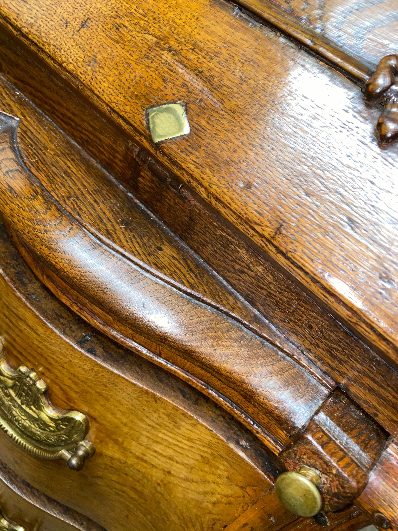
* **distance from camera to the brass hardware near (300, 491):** 0.269 m.
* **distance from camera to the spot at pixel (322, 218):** 0.266 m.
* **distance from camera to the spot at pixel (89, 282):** 0.316 m.
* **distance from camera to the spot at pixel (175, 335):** 0.306 m.
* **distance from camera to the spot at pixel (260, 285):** 0.295 m.
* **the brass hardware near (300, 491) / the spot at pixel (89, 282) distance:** 0.127 m.
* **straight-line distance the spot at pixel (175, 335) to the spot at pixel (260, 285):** 0.044 m.
